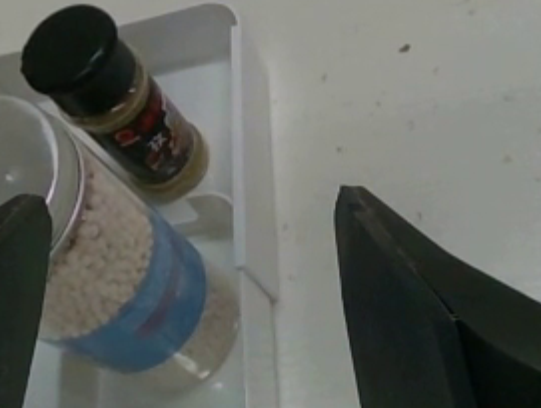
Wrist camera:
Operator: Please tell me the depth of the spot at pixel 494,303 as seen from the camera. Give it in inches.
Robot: 3.7in
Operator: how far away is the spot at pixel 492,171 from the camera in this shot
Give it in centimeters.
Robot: 33.7cm
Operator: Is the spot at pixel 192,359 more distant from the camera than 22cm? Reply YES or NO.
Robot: YES
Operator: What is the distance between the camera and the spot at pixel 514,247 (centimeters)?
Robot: 32.2cm
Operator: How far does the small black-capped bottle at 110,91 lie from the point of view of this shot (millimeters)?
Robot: 299mm
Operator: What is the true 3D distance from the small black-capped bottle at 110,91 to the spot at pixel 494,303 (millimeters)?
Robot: 230mm
